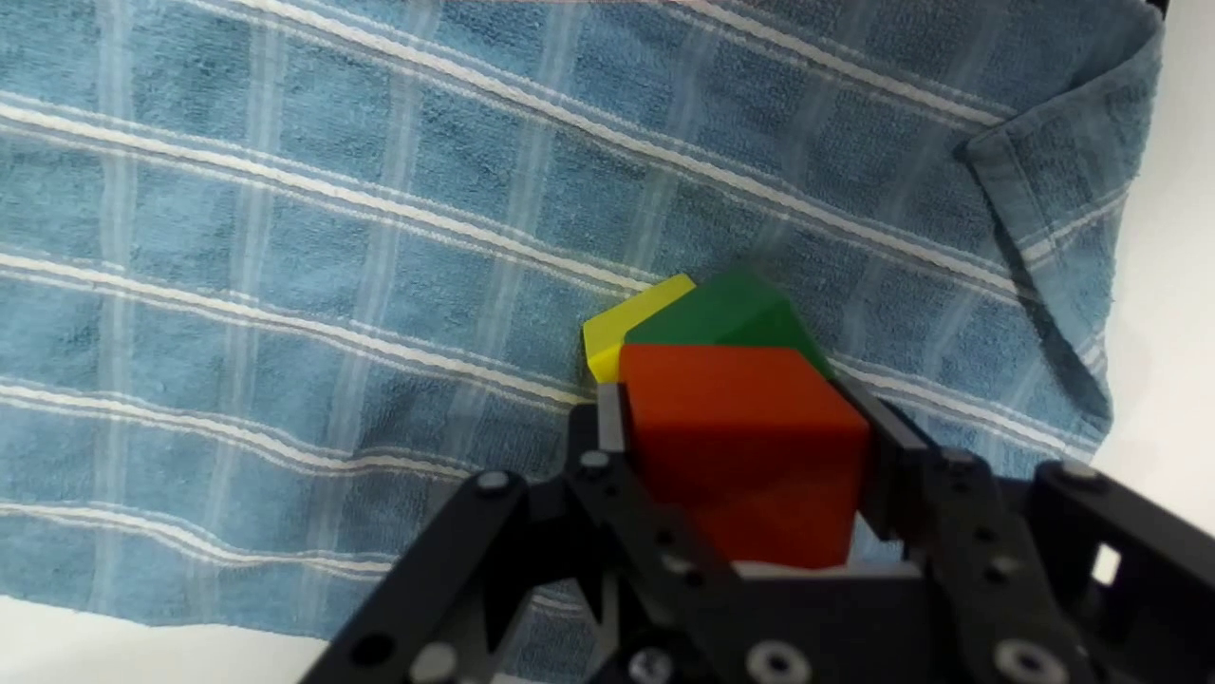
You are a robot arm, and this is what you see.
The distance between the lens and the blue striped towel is 261 millimeters.
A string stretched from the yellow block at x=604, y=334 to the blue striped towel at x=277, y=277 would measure 133 millimeters.
